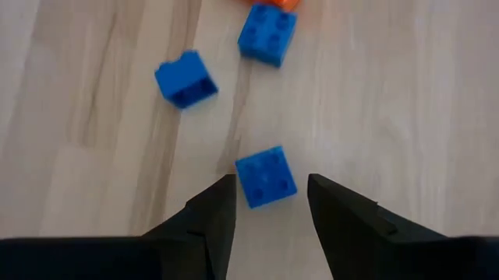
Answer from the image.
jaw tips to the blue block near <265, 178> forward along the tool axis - 0.040 meters
